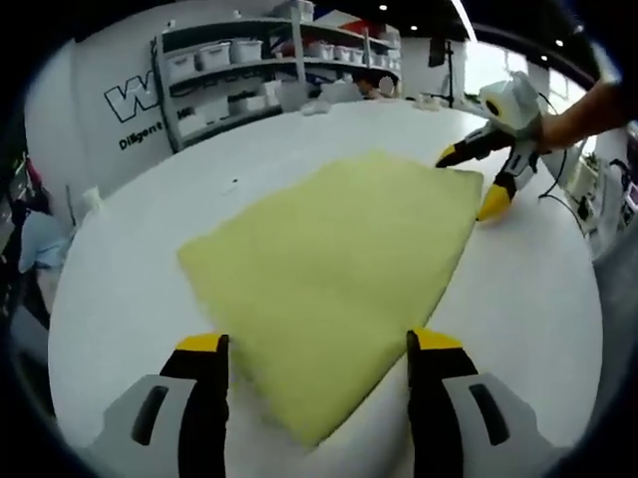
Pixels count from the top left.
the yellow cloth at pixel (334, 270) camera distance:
0.163 m
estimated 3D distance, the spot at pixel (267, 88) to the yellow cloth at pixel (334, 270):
2.374 m
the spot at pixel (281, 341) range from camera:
0.121 m
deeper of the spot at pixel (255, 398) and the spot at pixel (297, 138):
the spot at pixel (297, 138)
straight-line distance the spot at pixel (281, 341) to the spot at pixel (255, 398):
0.043 m
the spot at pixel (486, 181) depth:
0.282 m
